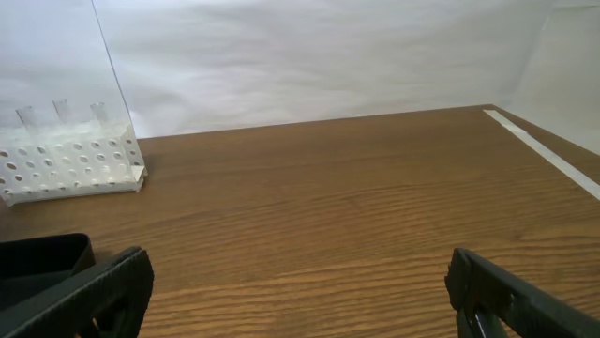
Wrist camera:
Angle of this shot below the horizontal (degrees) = 31
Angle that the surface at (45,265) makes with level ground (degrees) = 81
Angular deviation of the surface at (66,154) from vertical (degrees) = 0
